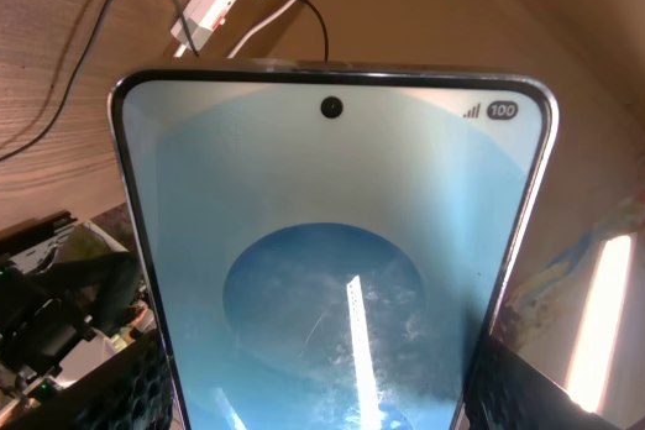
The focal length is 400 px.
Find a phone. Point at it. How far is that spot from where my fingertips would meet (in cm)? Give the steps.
Where the fingertips would meet: at (317, 350), depth ≈ 9.5 cm
Phone: at (334, 183), depth ≈ 7.2 cm
Forward = object depth − fingertip depth = 7.2 − 9.5 = -2.3 cm
Right of the fingertips ≈ 0.3 cm
Down from the fingertips ≈ -3.8 cm
Straight-line distance = √(forward² + right² + down²) = √((-2.3)² + 0.3² + (-3.8)²) = 4.5 cm
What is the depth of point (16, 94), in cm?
33.3
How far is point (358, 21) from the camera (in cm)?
80.3
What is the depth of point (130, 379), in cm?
7.1
